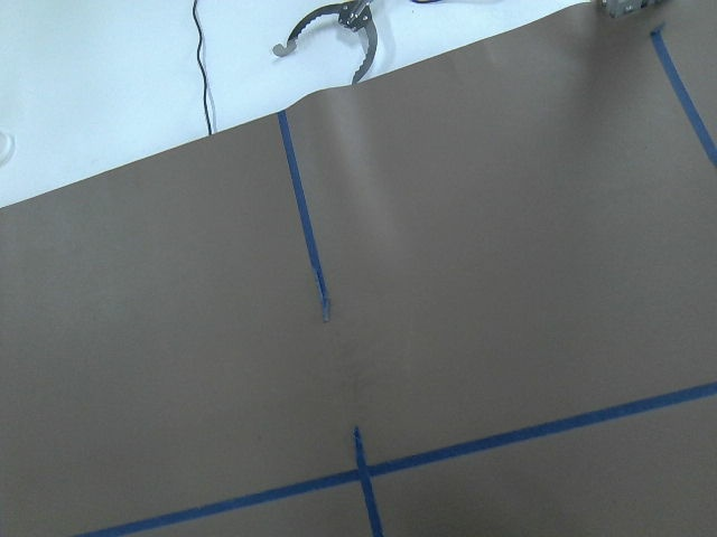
**Question:** Pixel (344, 420) closer than 97 cm to the lens?
A. Yes
B. No
**Answer:** A

**Question:** what depth is pixel (403, 363) at
A. 28.5 cm
B. 88.9 cm
C. 50.4 cm
**Answer:** C

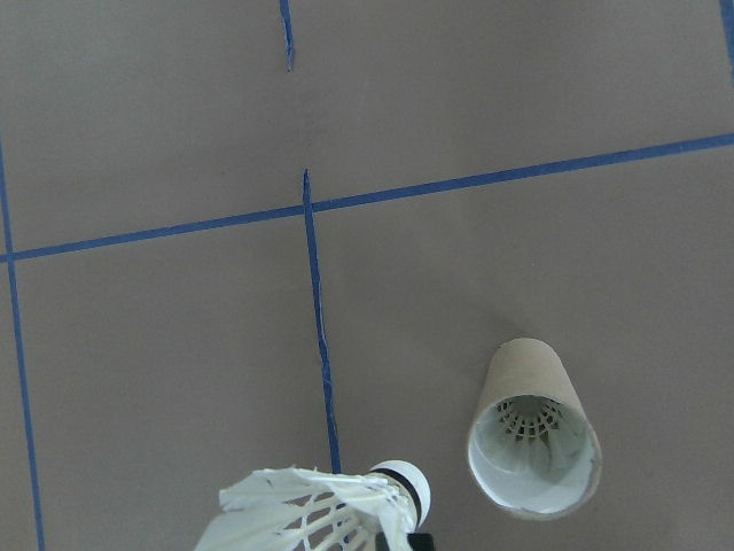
**Question:** Pixel (484, 511) closer than 30 cm to the lens?
A. No
B. Yes
**Answer:** A

**Question:** what depth is pixel (145, 467) at
A. 61.9 cm
B. 19.9 cm
C. 109.0 cm
D. 35.1 cm
**Answer:** A

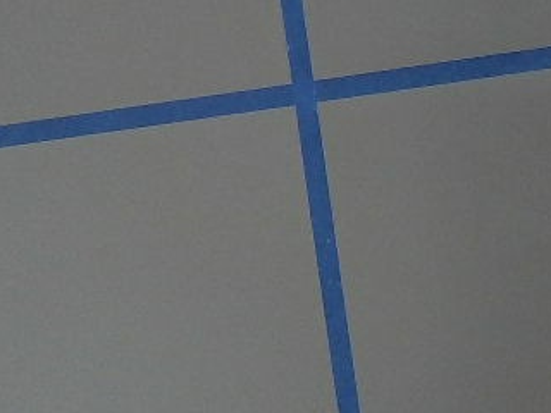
**Question:** Pixel (166, 258) closer than 67 cm to the lens?
A. Yes
B. No
**Answer:** A

**Question:** what depth is pixel (221, 191) at
A. 38.1 cm
B. 82.5 cm
**Answer:** A

